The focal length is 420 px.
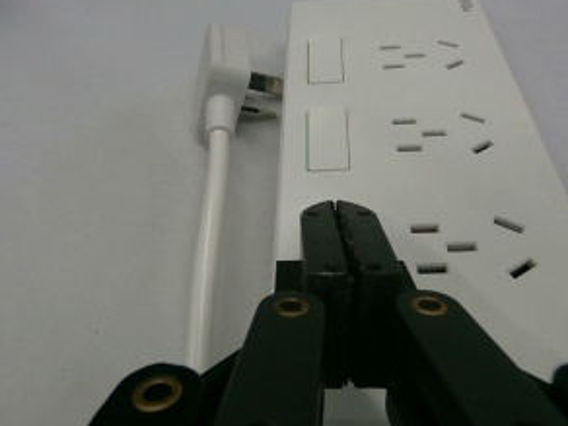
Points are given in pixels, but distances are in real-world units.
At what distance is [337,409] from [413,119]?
0.100 m

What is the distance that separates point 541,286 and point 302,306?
0.070m

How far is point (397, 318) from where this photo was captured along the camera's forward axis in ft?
0.220

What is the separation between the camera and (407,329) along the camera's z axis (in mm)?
63

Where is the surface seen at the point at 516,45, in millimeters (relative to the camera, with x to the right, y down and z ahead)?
(113, -81, 200)

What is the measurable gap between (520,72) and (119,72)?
19.4 cm

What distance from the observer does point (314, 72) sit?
0.162 m

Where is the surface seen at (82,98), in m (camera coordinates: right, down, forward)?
(-0.098, -0.056, 0.209)

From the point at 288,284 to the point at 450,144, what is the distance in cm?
8.1

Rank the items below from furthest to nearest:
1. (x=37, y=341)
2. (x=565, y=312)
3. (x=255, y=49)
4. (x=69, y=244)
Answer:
1. (x=255, y=49)
2. (x=69, y=244)
3. (x=37, y=341)
4. (x=565, y=312)

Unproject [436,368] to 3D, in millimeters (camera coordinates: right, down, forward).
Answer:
(20, 20, 55)

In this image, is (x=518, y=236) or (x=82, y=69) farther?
(x=82, y=69)

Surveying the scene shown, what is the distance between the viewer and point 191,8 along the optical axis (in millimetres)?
250

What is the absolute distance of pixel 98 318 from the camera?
0.453 ft

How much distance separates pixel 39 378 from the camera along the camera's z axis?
128 millimetres

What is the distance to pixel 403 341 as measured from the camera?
0.214ft

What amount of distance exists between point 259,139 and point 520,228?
10.6 cm

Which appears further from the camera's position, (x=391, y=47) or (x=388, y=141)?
(x=391, y=47)

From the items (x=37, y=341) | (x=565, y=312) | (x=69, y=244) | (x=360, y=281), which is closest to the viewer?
(x=360, y=281)

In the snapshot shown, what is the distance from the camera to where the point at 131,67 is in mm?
220

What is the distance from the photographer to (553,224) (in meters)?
0.113

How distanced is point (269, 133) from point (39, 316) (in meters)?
0.108

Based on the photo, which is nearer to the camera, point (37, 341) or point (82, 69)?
point (37, 341)
